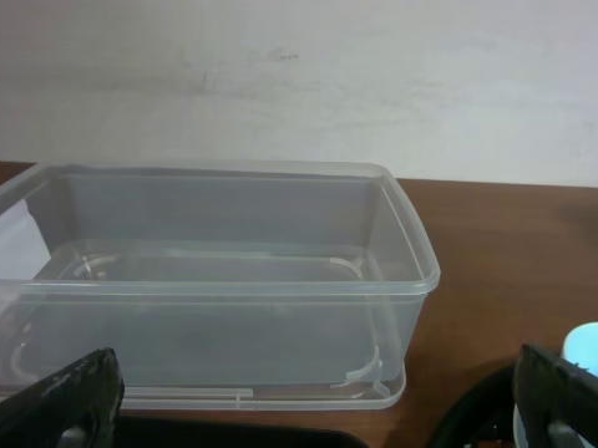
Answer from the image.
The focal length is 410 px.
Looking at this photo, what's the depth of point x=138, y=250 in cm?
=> 42.4
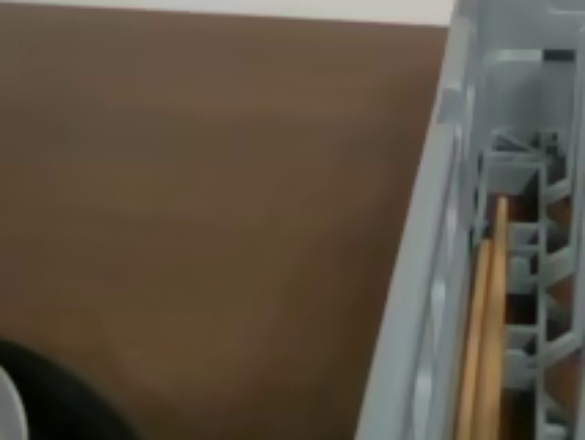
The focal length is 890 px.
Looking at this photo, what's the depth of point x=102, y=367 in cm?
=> 37.0
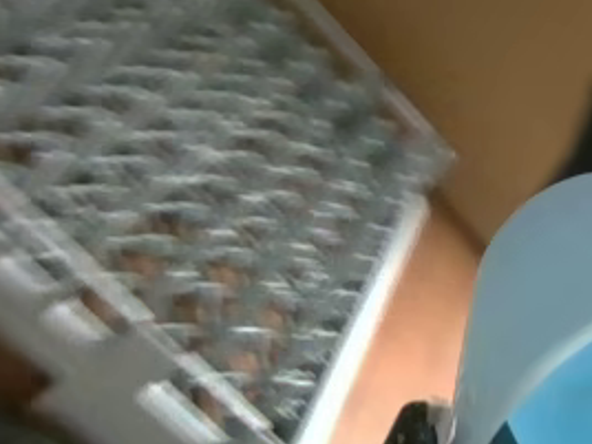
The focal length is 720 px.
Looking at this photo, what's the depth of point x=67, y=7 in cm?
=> 65.6
